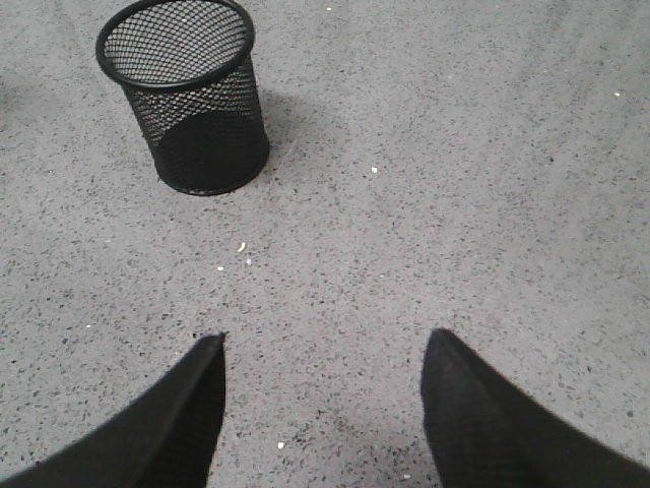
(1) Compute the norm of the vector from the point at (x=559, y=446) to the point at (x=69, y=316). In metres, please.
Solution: Somewhere around 0.290 m.
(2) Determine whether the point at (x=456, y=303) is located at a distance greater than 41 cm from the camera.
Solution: no
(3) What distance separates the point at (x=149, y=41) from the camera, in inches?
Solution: Roughly 12.5 in.
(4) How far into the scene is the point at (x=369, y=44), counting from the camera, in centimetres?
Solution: Close to 43.0 cm.
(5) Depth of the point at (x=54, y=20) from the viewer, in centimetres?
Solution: It's roughly 45.8 cm from the lens.
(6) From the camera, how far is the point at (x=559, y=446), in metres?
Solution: The camera is 0.069 m from the point at (x=559, y=446).
